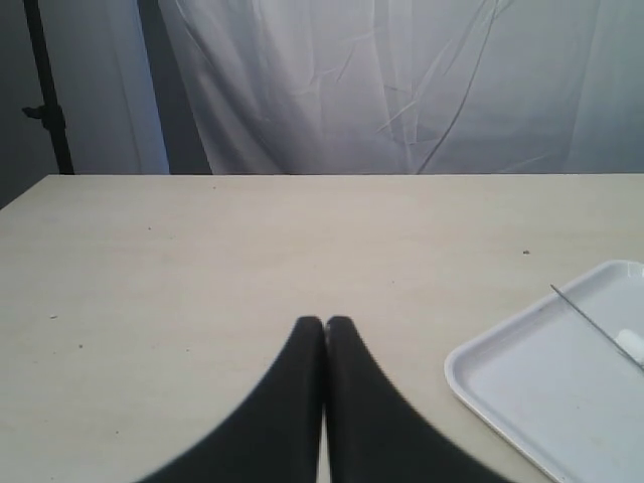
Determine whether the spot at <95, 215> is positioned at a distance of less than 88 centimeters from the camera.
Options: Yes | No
Yes

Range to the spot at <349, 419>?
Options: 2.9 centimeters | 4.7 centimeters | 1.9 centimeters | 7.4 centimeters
7.4 centimeters

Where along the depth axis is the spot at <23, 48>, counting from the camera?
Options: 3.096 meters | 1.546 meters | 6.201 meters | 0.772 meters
0.772 meters

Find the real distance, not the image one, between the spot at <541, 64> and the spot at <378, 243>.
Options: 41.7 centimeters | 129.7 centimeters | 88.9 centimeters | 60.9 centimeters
41.7 centimeters

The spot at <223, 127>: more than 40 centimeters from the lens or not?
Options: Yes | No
Yes

